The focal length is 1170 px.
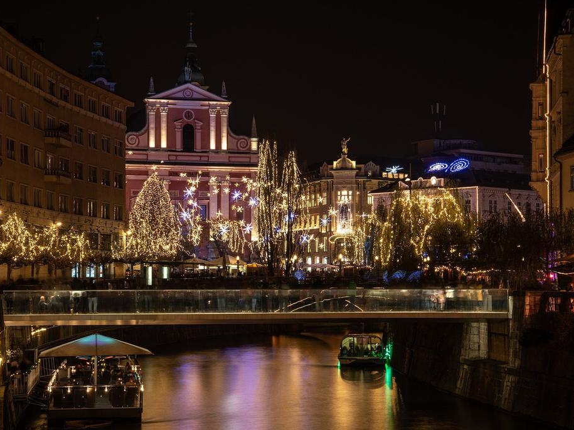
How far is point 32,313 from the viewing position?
5096 cm

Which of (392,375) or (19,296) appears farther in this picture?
(392,375)

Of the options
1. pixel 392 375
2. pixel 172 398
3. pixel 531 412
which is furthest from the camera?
pixel 392 375

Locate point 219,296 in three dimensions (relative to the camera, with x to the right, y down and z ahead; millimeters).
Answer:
(-2985, 3613, 52070)

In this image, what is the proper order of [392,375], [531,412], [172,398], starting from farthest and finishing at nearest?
[392,375] > [172,398] > [531,412]

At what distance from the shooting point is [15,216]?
246 ft

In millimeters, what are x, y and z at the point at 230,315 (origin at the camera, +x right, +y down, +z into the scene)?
(-2505, 4467, 51962)

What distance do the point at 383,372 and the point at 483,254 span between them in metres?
10.4

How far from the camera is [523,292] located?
52.7 m

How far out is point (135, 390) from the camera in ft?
170

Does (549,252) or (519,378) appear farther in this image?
(549,252)

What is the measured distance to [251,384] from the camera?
6742 centimetres

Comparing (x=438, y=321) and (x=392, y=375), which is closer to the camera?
(x=438, y=321)

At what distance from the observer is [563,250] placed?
6606 centimetres

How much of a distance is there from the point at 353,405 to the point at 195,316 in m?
11.4

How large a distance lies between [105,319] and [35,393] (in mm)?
7294

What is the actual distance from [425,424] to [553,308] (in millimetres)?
7537

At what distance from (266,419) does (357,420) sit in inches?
165

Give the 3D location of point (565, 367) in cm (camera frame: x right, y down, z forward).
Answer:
(1099, 603, 4655)

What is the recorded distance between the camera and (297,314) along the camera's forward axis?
52494 millimetres

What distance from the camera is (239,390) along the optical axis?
6478 centimetres

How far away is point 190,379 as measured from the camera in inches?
2750

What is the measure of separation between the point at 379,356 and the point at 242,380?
36.0 feet
